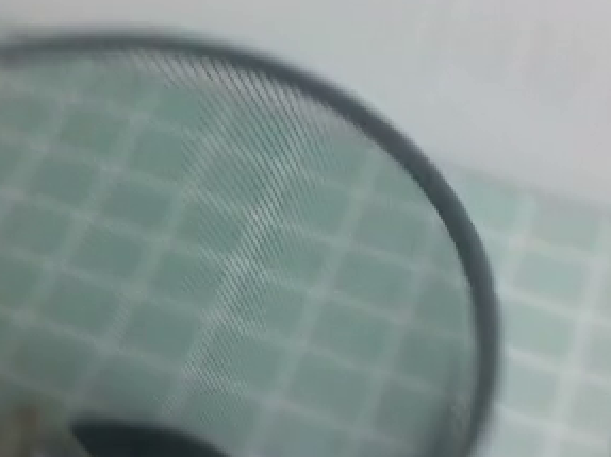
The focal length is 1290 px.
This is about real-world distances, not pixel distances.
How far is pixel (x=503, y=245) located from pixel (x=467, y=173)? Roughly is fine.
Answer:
5 centimeters
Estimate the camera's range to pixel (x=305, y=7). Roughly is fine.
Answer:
70 centimeters
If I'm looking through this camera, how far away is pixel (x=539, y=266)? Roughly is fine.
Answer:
76 centimeters
